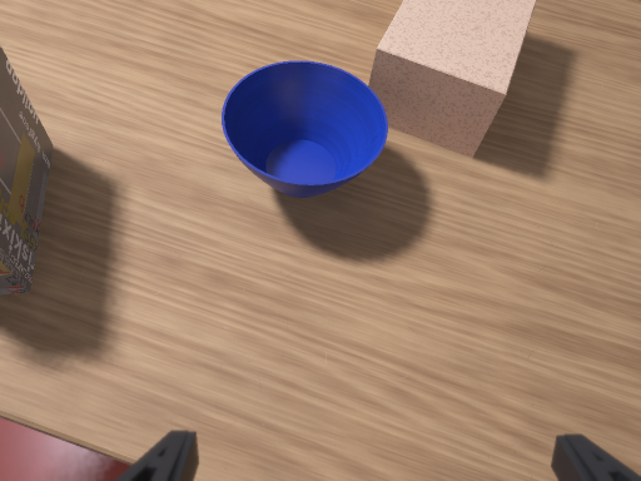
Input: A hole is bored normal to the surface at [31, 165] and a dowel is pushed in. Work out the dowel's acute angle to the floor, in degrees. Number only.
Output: 0
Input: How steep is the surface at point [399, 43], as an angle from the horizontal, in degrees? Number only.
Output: 0
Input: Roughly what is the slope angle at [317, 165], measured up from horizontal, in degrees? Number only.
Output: 0
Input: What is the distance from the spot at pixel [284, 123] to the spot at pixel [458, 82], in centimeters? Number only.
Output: 12
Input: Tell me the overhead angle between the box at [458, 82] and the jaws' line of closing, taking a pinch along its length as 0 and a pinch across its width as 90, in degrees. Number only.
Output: 68
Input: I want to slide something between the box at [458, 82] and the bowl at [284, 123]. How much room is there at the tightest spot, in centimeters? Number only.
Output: 2
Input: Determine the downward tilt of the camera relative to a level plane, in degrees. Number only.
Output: 59
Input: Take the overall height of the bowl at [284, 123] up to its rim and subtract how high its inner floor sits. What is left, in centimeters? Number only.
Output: 5
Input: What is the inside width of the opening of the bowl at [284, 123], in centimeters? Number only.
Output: 10
